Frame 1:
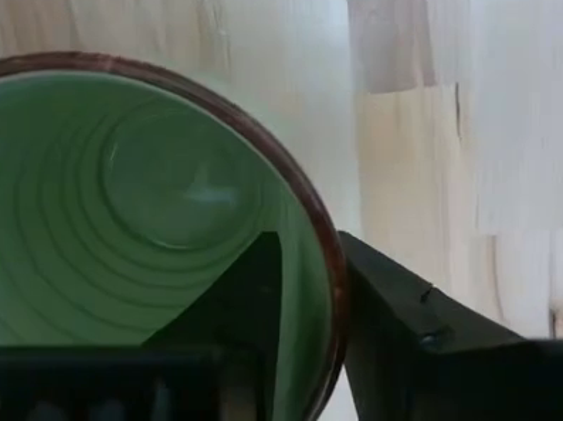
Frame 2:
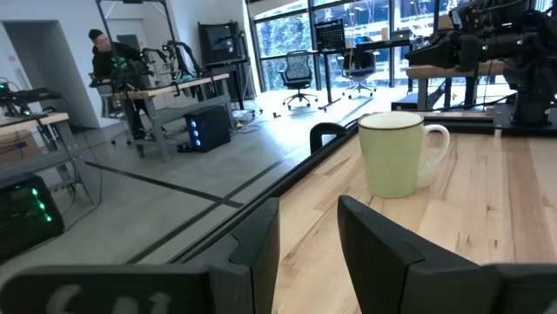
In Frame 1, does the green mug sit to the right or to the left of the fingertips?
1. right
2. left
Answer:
2
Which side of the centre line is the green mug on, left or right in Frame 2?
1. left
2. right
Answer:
2
